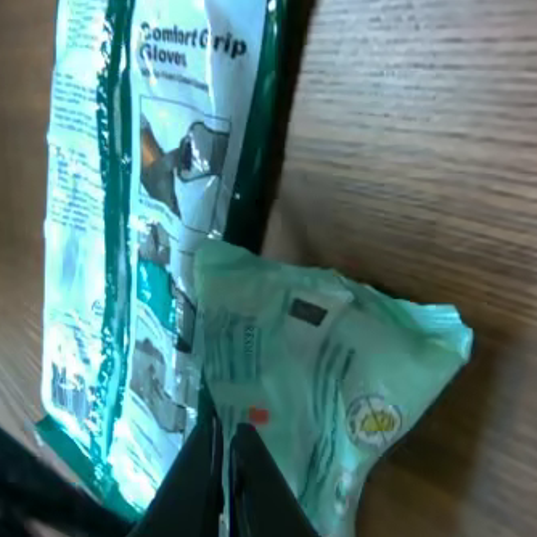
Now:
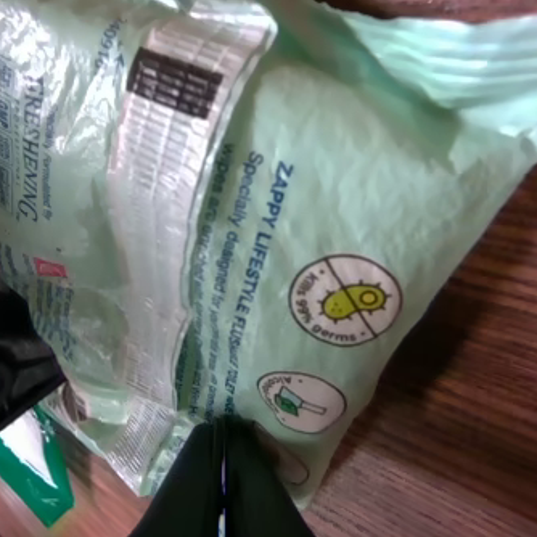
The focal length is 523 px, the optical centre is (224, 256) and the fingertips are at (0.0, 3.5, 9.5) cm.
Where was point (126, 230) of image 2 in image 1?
[290, 385]
